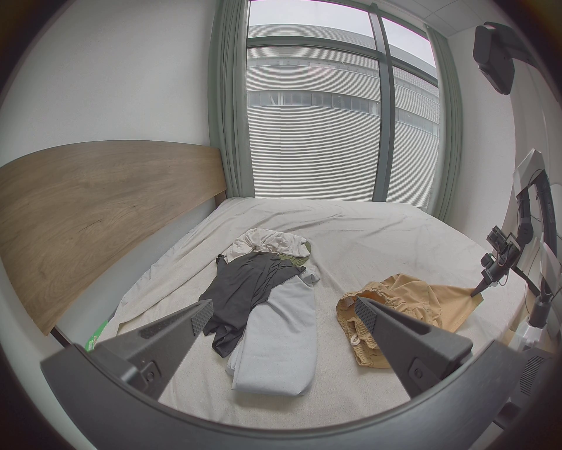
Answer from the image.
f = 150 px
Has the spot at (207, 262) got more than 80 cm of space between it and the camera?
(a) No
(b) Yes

a

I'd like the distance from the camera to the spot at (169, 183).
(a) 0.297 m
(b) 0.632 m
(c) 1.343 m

b

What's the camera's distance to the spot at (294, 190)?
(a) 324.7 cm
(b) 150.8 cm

b

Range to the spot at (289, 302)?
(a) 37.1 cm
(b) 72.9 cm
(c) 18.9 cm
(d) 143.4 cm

a

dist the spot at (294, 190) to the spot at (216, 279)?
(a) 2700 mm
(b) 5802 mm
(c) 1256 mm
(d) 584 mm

c

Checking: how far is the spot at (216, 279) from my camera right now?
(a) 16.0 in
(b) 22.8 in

a

